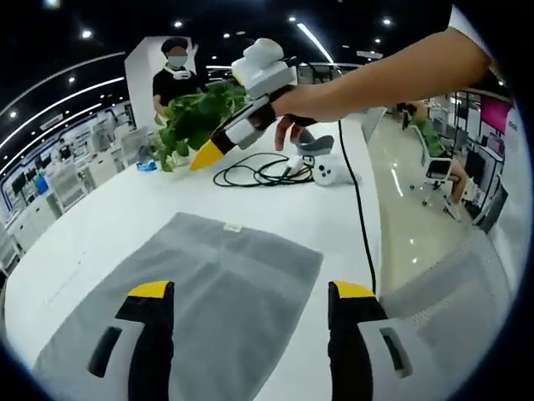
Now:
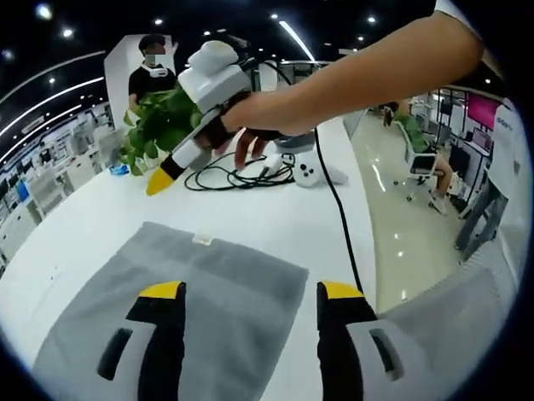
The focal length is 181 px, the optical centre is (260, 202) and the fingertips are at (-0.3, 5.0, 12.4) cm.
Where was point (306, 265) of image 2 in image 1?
[320, 250]
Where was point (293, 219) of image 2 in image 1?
[312, 213]
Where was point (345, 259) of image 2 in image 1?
[360, 251]
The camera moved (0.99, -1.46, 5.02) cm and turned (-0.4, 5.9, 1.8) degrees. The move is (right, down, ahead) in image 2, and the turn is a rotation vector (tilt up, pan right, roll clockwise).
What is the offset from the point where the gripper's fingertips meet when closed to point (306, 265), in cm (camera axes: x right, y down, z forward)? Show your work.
In image 1: (320, 250)
Lens distortion: too large to triangulate
Estimated depth ≈ 24.2 cm
Right of the camera ≈ 6.6 cm
Down from the camera ≈ 9.1 cm
From the fingertips = (right, down, depth) - fingertips = (6.6, 9.1, 24.2) - (-0.3, 5.0, 12.4) = (6.9, 4.1, 11.8) cm
Between the fingers? no
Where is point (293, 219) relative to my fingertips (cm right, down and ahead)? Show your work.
In image 1: (312, 213)
Lens distortion: small
Corrected for the turn = (312, 213) rotated by (0.4, -5.9, -1.8) degrees = (293, 210)
Disparity in y = 210 - 219 = -9 px, too small to triangulate
Estimated depth ≈ 32.6 cm
Right of the camera = (x - centre x) · depth / focal length = (293 - 260) · 32.6 / 181 = 5.9 cm
Down from the camera = (y - centre y) · depth / focal length = (219 - 202) · 32.6 / 181 = 3.1 cm
From the fingertips = (right, down, depth) - fingertips = (5.9, 3.1, 32.6) - (-0.3, 5.0, 12.4) = (6.2, -1.9, 20.2) cm
Between the fingers? no
